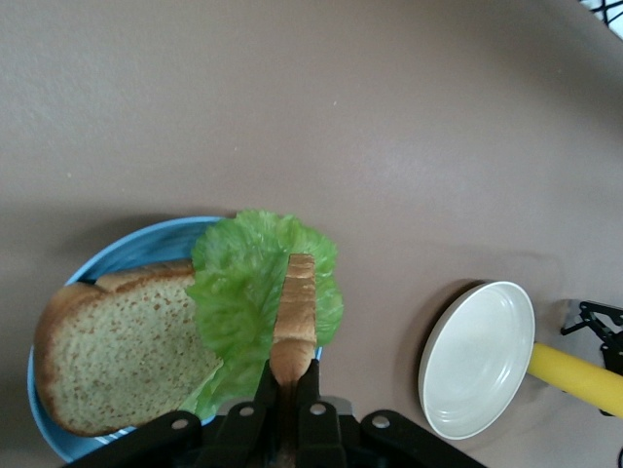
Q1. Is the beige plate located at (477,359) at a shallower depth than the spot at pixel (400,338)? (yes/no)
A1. no

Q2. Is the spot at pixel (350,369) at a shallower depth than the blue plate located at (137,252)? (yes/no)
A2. no

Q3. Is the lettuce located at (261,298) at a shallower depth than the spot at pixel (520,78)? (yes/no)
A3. yes

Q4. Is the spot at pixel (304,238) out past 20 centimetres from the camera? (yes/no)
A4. yes

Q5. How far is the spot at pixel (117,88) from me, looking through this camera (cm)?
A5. The camera is 23.7 centimetres from the spot at pixel (117,88).

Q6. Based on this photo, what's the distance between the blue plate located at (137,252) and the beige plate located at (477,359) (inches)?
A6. 17.0 inches

